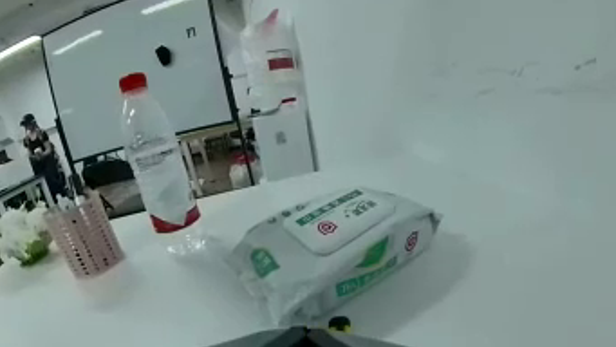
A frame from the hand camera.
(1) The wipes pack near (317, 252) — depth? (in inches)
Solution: 8.3 inches.
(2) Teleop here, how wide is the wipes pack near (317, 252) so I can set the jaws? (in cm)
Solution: 9.2 centimeters.
